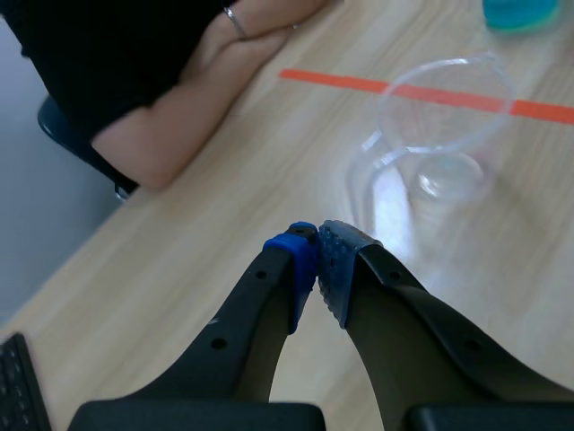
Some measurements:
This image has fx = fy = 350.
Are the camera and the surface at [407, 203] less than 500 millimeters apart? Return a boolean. True
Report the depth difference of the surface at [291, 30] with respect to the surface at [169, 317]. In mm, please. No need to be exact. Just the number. 232
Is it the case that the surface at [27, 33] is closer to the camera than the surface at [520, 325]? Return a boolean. False
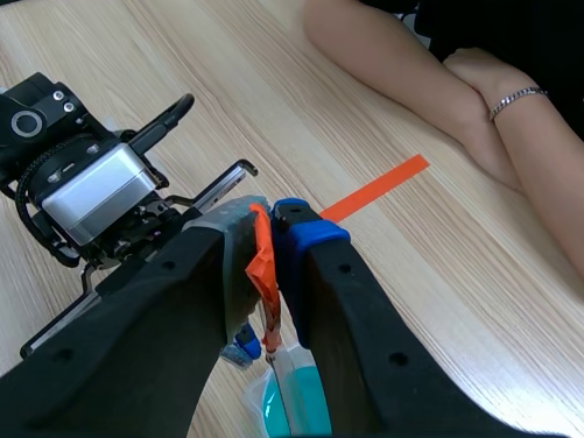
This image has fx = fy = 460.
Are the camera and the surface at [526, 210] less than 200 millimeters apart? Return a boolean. False
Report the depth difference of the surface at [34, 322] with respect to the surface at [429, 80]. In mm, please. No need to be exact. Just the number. -90
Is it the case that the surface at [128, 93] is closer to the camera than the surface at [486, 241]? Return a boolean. False
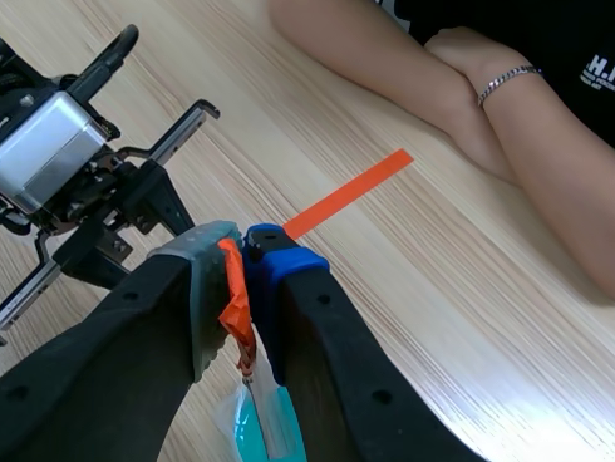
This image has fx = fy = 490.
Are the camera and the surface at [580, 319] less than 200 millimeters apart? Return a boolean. False
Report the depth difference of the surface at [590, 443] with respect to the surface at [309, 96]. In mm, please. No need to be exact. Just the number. -160
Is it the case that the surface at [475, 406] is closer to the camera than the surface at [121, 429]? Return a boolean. False
